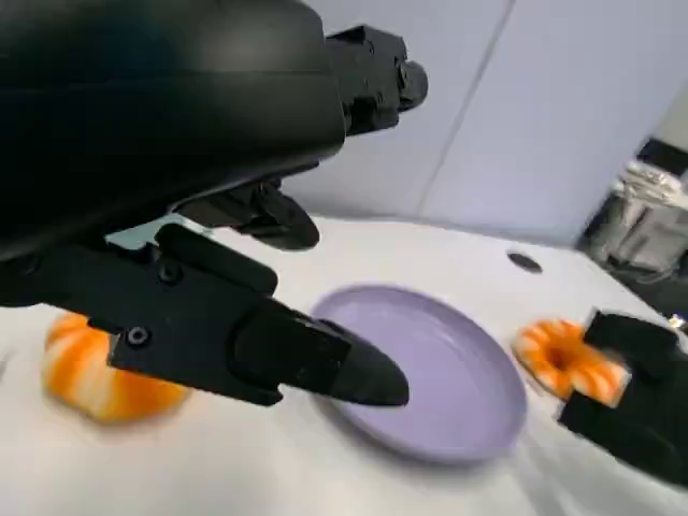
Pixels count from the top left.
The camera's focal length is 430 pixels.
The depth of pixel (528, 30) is 0.590 m.
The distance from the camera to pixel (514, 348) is 0.473 m.
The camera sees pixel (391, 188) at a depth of 0.688 m.
